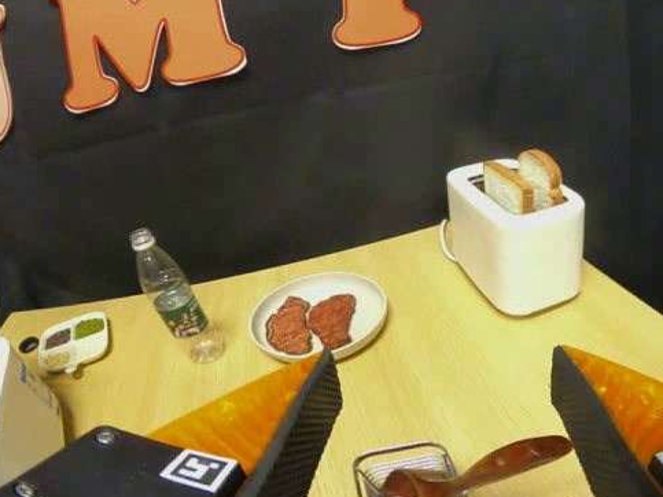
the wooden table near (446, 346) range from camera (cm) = 53
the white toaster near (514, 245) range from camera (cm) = 48
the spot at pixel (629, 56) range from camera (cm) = 73
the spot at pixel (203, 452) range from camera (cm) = 10
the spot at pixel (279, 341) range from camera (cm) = 61
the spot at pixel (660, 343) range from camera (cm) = 40
